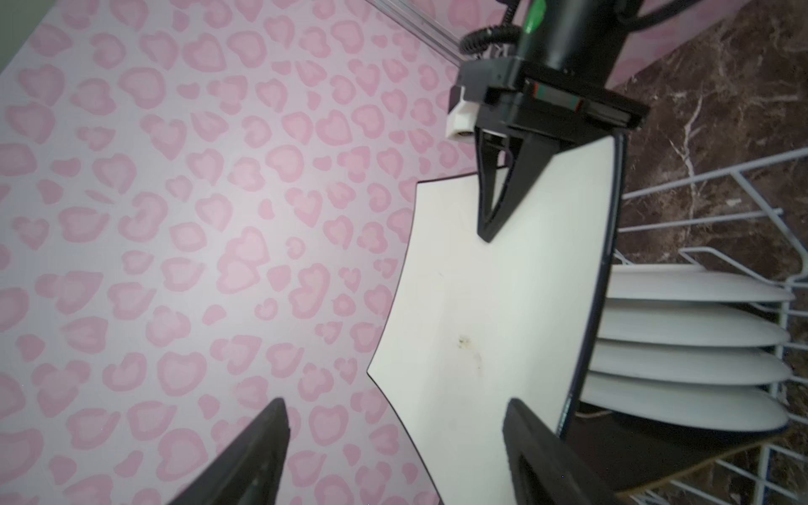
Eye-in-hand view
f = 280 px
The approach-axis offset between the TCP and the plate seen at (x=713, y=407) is 2.0 in.
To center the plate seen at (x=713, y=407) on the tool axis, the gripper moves 7.7 in to the right and 2.7 in down.
